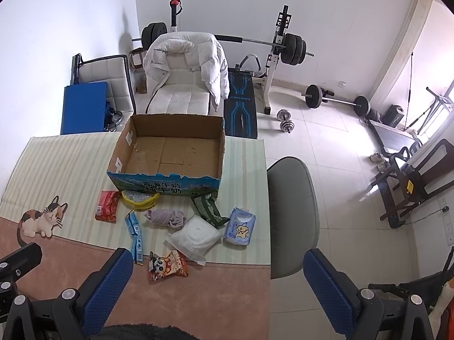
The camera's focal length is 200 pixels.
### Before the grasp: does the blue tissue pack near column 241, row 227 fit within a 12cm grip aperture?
yep

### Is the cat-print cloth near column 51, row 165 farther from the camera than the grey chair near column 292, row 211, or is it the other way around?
cat-print cloth

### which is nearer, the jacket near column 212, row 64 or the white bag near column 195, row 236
white bag

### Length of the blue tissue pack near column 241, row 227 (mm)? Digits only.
100

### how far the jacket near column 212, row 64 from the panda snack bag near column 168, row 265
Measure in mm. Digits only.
1275

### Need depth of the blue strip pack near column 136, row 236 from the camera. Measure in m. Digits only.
0.529

